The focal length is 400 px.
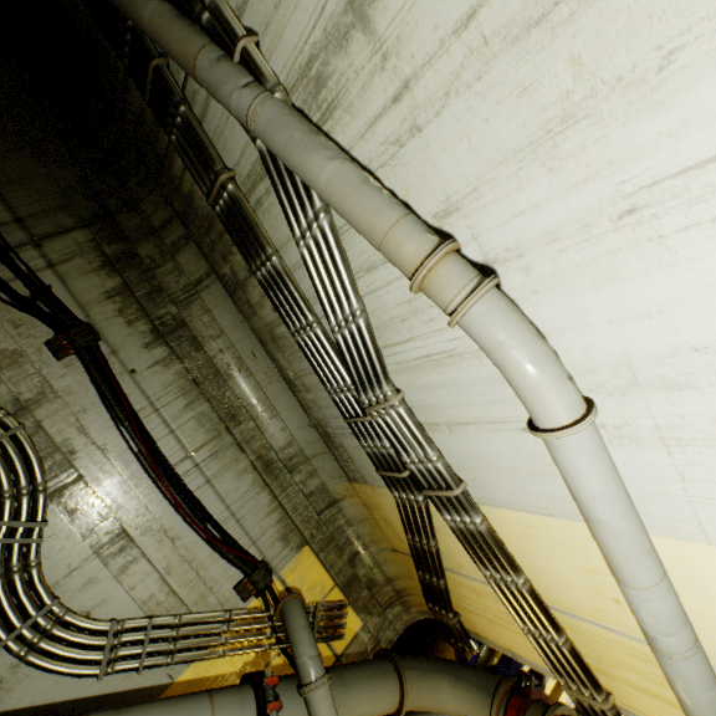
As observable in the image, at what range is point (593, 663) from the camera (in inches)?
125

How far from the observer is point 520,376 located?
6.06ft

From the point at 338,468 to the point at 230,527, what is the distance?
1315mm

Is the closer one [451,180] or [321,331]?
[451,180]

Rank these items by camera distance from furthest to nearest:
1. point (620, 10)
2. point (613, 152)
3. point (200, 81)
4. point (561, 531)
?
point (561, 531) > point (200, 81) > point (613, 152) > point (620, 10)

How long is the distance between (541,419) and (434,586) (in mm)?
3203

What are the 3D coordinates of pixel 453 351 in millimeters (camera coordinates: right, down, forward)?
(582, -38, 2437)

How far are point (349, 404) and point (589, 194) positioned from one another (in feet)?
7.69

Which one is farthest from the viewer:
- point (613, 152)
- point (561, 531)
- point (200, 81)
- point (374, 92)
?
point (561, 531)

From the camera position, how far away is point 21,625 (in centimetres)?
312

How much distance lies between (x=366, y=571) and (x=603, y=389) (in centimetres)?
414

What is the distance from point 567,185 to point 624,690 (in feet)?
12.6

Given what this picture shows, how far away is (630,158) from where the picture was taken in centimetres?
140

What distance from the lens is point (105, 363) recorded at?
3.73 m

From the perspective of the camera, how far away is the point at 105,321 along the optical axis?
153 inches

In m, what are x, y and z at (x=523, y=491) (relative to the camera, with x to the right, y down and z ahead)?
(1.12, 0.90, 2.66)

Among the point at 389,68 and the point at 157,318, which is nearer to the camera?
the point at 389,68

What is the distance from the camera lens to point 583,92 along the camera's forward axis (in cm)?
140

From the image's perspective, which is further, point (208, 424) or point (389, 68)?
point (208, 424)

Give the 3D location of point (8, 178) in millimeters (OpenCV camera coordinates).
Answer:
(-3184, -1629, 3651)

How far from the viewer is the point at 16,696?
3.10 meters

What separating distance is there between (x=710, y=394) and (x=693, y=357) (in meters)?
0.18

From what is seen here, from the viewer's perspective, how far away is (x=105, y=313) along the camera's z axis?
3.89 m
